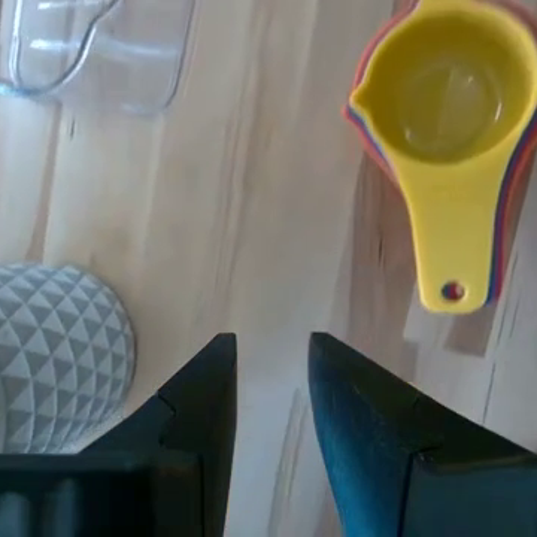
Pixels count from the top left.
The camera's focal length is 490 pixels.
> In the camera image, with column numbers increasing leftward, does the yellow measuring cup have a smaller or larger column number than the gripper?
smaller
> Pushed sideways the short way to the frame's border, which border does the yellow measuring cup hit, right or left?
right
